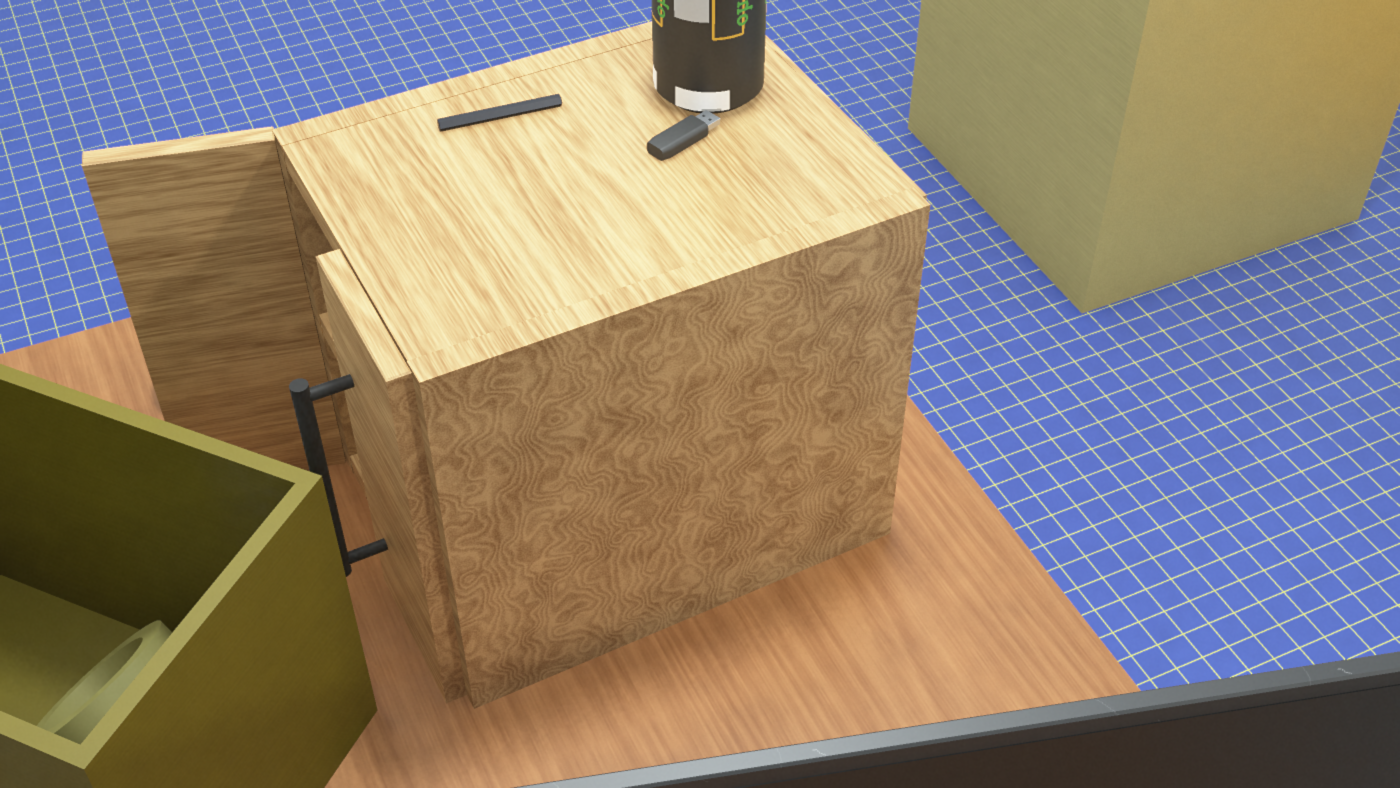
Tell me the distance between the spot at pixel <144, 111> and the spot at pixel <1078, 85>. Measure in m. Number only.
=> 1.655
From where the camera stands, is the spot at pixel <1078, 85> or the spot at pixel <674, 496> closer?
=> spot at pixel <674, 496>
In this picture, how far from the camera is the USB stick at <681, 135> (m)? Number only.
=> 0.986
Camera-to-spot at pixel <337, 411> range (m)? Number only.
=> 1.163
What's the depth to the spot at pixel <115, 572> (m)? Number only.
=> 1.056
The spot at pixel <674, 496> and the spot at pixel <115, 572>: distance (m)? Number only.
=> 0.361
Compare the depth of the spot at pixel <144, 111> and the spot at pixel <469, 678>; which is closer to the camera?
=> spot at pixel <469, 678>
